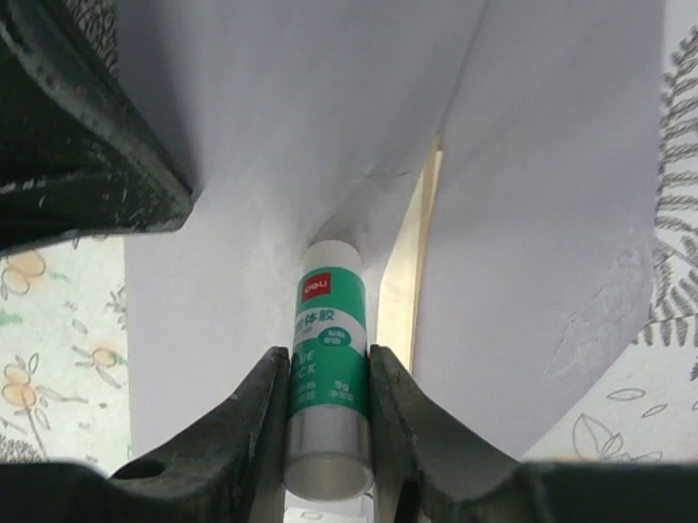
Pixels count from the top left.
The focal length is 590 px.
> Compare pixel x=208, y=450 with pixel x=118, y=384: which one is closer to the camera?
pixel x=208, y=450
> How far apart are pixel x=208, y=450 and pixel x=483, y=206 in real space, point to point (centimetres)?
approx. 11.9 centimetres
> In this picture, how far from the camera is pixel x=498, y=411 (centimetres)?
approx. 21.1 centimetres
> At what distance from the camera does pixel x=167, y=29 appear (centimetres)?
approx. 15.3 centimetres
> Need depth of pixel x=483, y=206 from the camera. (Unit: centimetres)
approx. 17.4 centimetres
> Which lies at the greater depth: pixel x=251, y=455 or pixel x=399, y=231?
pixel x=399, y=231
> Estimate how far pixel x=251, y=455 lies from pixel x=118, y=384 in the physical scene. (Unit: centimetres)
approx. 14.9 centimetres
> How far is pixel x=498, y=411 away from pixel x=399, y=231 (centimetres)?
approx. 8.1 centimetres
